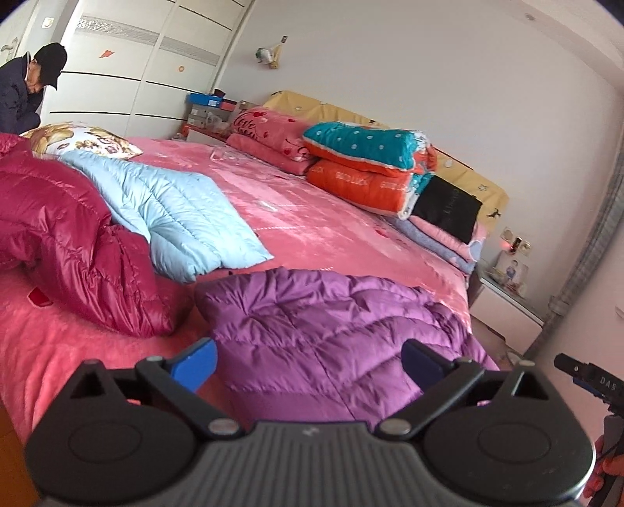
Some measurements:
Input: Is the surface at <254, 33> out past 1m from the camera? (yes/no)
Output: yes
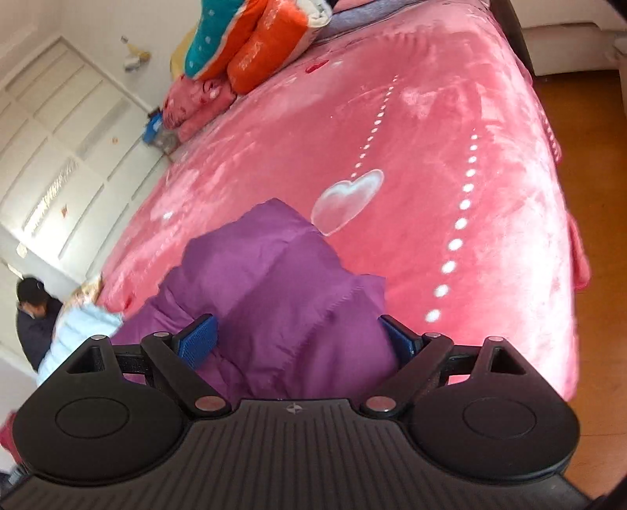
Input: Is the surface at <133, 162> out past 0.95m from the camera? (yes/no)
Output: yes
